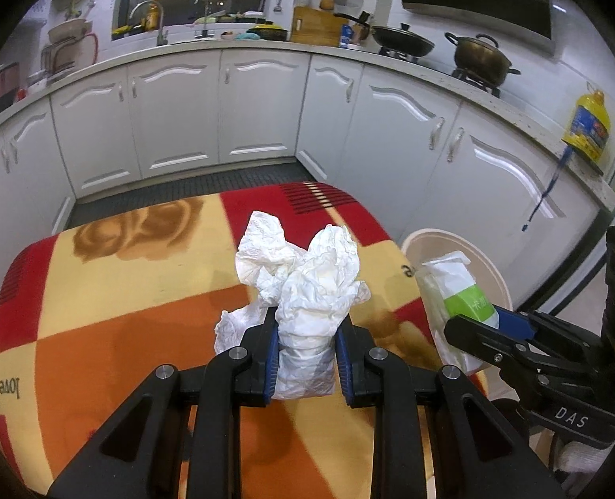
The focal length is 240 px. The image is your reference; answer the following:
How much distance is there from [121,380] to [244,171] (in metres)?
1.300

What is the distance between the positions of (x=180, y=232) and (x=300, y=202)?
155mm

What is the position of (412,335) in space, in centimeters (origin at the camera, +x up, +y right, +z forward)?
(-8.1, 9.9, 20.5)

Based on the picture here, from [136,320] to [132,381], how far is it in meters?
0.057

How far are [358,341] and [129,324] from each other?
195mm

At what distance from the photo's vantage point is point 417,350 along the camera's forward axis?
0.194 metres

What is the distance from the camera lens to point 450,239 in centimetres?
44.8

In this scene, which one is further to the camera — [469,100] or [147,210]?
[469,100]

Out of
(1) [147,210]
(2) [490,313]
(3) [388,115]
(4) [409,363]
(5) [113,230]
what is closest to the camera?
(2) [490,313]

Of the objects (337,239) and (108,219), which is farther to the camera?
(108,219)

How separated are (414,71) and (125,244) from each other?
0.786 m

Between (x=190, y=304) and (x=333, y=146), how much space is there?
1000mm

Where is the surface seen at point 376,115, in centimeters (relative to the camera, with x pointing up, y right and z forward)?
(47.6, 24.4, 74.8)

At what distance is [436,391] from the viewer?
0.062 m

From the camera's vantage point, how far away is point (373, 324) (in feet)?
0.687

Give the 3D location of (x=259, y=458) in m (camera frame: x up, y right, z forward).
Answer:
(-0.143, -0.033, 0.119)

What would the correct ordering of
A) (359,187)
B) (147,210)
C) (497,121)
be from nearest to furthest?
(147,210) < (497,121) < (359,187)

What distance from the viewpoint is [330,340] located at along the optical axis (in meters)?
0.097

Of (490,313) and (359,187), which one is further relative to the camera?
(359,187)

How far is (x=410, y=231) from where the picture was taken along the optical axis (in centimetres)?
75.7

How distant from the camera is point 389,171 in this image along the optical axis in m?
0.776

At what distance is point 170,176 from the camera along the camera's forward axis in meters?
1.127

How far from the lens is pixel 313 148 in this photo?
1.183 metres
